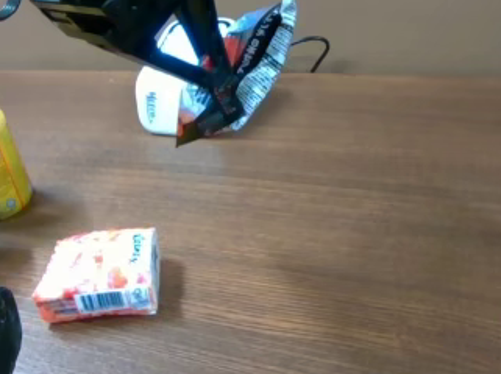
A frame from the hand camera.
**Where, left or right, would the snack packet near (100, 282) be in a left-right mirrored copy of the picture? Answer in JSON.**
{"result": "right"}

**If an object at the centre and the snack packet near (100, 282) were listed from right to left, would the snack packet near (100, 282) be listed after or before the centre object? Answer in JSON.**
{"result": "after"}

